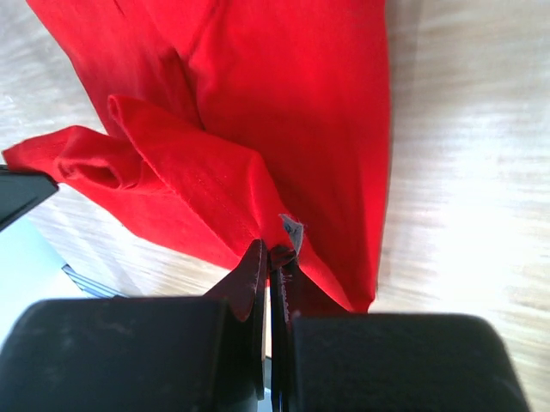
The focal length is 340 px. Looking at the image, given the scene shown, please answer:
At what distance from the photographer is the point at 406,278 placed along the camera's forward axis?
220mm

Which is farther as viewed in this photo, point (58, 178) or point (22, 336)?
point (58, 178)

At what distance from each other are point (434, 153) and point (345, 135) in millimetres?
42

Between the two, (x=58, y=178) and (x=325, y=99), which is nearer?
(x=325, y=99)

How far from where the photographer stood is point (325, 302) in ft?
0.275

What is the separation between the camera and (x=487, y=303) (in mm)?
198

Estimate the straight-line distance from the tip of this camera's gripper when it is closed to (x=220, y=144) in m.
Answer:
0.055

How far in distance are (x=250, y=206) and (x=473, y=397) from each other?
0.415ft

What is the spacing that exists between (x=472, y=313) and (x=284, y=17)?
0.201 metres

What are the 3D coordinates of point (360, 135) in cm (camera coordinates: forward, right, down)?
(16.0, 4.0, -3.4)

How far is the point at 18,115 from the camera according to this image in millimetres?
364

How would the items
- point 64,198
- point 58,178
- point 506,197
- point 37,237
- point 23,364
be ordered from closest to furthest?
point 23,364 < point 506,197 < point 58,178 < point 64,198 < point 37,237

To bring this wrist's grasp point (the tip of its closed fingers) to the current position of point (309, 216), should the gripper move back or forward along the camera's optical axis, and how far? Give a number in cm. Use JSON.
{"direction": "forward", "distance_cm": 5.7}

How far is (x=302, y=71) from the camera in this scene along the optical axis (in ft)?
0.502

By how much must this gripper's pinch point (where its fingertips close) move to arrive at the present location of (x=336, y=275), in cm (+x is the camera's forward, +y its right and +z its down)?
(7.0, 4.2, 2.7)

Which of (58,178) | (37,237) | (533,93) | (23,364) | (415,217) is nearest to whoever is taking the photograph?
(23,364)

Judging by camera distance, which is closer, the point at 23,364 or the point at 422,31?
the point at 23,364

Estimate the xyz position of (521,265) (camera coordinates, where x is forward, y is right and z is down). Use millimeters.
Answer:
(170, 125, 31)

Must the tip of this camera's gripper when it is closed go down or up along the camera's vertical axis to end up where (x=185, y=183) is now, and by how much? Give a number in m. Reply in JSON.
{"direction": "up", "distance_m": 0.028}

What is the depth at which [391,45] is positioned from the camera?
137mm

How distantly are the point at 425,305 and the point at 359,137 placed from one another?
13.5cm

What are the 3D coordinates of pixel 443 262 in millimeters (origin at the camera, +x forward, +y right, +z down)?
(195, 97, 33)

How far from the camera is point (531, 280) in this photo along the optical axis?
0.172 m

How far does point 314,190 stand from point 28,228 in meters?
0.758

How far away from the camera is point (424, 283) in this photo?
213mm

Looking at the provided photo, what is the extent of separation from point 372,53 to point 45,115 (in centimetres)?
33.4

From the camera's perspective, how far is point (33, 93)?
316mm
